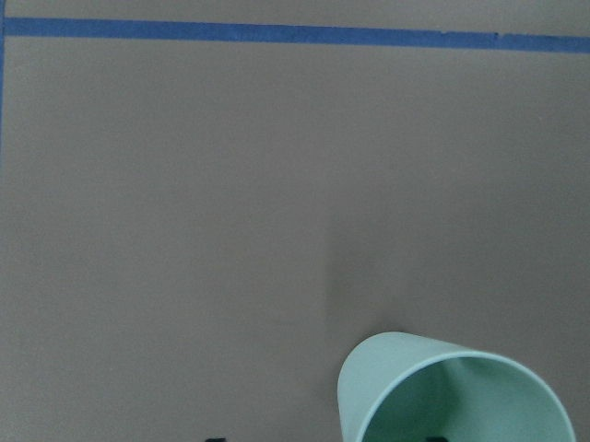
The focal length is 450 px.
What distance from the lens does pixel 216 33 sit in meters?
0.237

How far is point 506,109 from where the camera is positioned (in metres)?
0.248

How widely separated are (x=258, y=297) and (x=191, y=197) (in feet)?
0.205

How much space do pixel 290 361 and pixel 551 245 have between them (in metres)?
0.154

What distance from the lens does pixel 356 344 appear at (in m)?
0.234

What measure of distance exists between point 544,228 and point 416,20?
13.4cm

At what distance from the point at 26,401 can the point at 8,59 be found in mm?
173

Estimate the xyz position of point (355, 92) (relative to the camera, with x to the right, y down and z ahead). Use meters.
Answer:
(0.011, -0.069, 0.242)

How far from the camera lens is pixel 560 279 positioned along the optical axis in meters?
0.246

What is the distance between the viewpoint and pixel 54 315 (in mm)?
224

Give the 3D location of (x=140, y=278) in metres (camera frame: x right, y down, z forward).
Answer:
(-0.099, 0.029, 0.229)

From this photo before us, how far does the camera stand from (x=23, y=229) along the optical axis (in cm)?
22.4

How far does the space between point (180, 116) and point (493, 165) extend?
169 mm

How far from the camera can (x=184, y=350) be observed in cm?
22.9

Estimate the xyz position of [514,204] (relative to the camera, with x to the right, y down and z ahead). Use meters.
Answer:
(0.098, -0.009, 0.246)

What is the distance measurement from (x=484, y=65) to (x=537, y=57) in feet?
0.104

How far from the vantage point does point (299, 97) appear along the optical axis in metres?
0.239

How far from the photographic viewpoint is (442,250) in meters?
0.241
